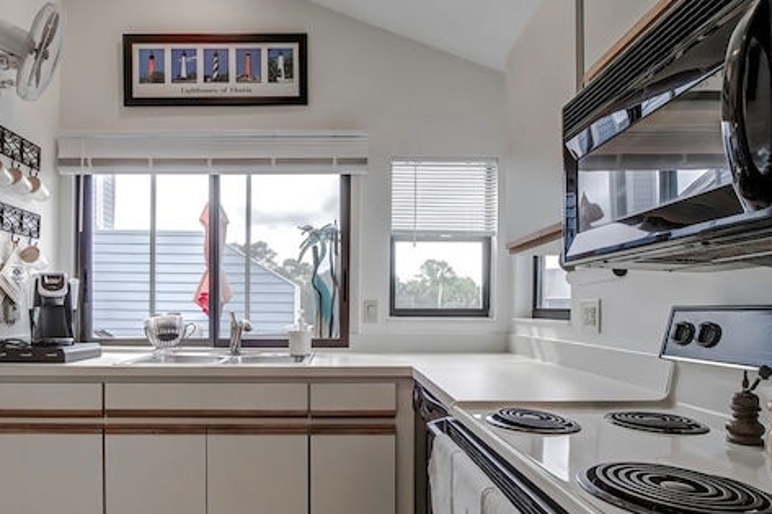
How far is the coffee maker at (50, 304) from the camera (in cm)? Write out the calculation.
Edges: (54, 272), (51, 344)
True size: about 31.7 cm
Size in the image = sqrt((54 - 51)^2 + (344 - 272)^2) = 72 px
Focal length: about 500 px
Distance from the camera = focal length * true size / size in the image = 500 * 31.7 / 72 = 220.1 cm
